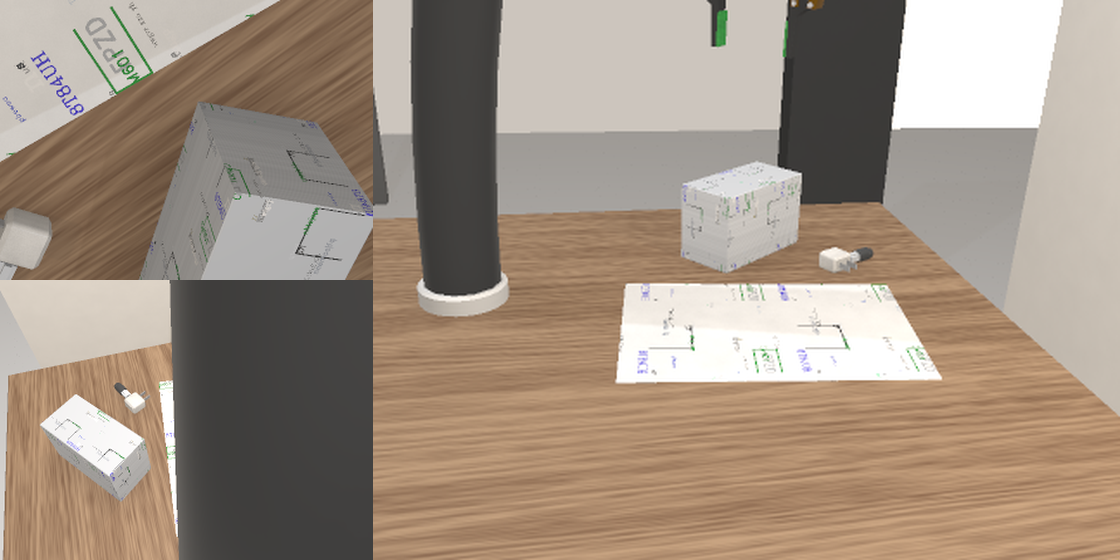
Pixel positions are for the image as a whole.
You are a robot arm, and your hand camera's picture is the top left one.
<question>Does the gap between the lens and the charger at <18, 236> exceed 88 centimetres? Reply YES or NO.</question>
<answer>NO</answer>
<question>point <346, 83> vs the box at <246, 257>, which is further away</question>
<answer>point <346, 83></answer>
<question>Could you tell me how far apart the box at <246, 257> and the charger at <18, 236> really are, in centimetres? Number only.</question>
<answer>14</answer>
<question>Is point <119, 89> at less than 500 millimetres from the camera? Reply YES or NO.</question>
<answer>YES</answer>
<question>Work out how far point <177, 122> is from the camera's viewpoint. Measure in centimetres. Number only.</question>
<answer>41</answer>
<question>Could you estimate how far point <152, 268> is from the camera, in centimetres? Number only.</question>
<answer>43</answer>
